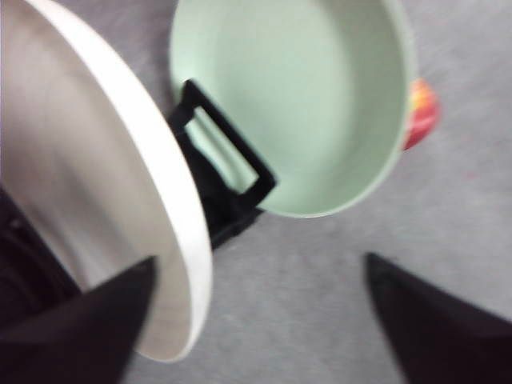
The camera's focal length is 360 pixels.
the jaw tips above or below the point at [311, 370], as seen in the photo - above
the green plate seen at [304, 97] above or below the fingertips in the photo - above
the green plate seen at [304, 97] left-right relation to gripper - right
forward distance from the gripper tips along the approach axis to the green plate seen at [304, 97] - 7 inches
